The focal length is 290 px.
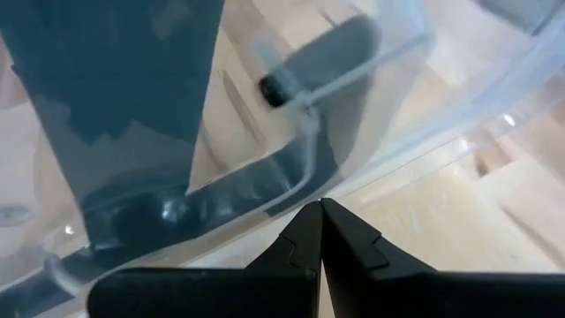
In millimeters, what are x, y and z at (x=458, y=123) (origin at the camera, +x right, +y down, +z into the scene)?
(131, -30, 214)

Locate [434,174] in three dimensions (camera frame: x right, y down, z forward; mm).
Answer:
(101, 8, 192)

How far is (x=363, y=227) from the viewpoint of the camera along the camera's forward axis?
0.255 ft

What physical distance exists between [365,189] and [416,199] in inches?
1.27

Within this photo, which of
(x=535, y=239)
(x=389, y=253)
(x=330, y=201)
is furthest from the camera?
(x=535, y=239)

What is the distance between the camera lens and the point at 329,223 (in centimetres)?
8.3

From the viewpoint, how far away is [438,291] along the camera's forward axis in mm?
34

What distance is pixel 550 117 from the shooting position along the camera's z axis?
0.686 ft

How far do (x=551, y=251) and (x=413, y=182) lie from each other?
3.12 inches

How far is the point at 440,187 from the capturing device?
0.609 ft

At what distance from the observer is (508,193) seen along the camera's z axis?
0.179 meters

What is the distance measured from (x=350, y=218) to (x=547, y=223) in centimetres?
16.0

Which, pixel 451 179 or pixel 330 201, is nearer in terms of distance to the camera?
pixel 330 201

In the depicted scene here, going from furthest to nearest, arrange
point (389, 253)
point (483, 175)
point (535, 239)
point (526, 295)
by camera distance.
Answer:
point (483, 175)
point (535, 239)
point (389, 253)
point (526, 295)

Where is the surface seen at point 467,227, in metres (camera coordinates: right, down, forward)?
(0.109, 0.039, 0.169)

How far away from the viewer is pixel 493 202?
0.578 feet

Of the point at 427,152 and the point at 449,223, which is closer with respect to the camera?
the point at 449,223

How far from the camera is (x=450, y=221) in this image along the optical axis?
172 mm

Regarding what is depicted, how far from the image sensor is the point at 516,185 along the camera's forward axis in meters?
0.181

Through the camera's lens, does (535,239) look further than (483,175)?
No

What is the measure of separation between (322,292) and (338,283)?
9.0 centimetres

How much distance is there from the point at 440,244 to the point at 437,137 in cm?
8.2

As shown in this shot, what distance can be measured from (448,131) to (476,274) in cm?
20.6
